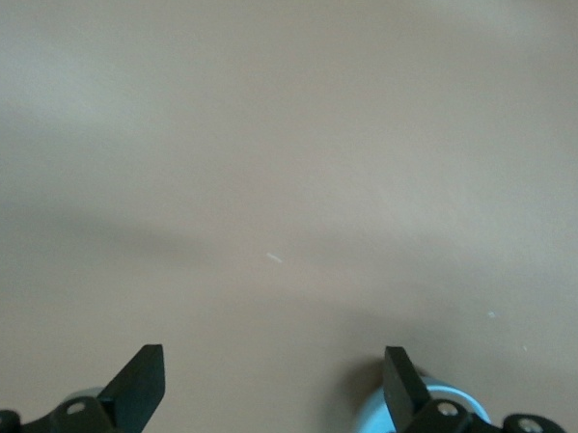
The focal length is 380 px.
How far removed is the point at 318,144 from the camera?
0.348 metres

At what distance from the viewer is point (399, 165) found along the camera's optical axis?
0.357 meters

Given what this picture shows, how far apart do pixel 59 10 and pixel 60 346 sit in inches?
11.42

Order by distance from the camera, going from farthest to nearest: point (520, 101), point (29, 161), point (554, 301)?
1. point (554, 301)
2. point (520, 101)
3. point (29, 161)

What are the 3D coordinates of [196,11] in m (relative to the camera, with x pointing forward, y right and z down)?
(0.327, -0.080, -0.177)

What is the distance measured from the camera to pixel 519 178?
0.373 metres

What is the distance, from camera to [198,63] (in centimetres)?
33.1

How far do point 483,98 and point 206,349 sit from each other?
1.185ft

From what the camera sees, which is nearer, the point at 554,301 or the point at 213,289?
the point at 213,289

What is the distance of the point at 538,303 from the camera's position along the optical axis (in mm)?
388

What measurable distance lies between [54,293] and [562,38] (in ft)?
1.766

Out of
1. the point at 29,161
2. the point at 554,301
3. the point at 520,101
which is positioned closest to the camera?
the point at 29,161

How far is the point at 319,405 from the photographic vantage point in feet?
1.219

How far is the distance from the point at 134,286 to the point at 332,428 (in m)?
0.243

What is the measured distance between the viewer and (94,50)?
0.321 meters

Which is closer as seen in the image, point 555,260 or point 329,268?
point 329,268

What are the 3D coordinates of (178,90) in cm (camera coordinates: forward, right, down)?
(33.1, -9.7, -11.0)

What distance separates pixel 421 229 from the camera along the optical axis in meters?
0.365

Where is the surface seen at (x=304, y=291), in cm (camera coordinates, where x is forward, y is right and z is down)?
(35.9, 1.5, 7.3)

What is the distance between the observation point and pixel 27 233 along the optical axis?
32.7 cm

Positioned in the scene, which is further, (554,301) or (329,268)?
(554,301)

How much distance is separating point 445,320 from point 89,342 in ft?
1.137

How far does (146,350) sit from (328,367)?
0.264m
